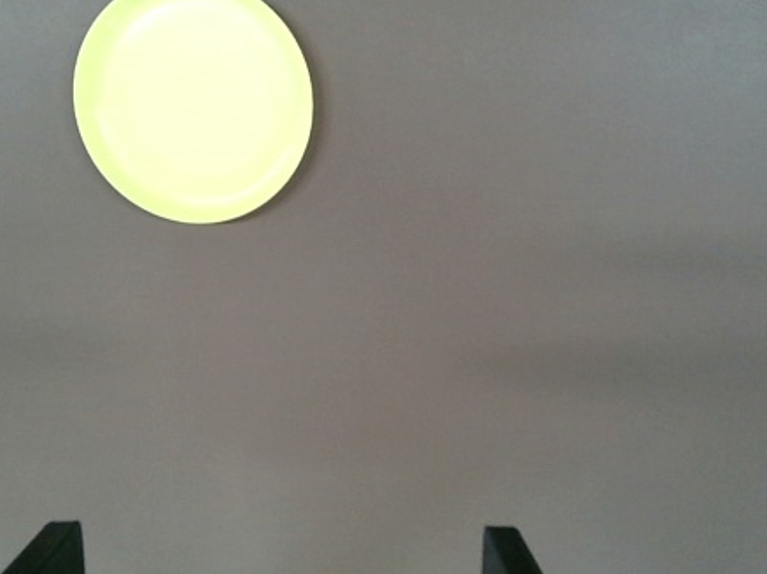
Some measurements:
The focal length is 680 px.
The distance between the lens and the yellow plate at pixel 193,83 is 0.53 m.
Before approaching the yellow plate at pixel 193,83, the arm must first move 0.10 m to the left and 0.18 m up.
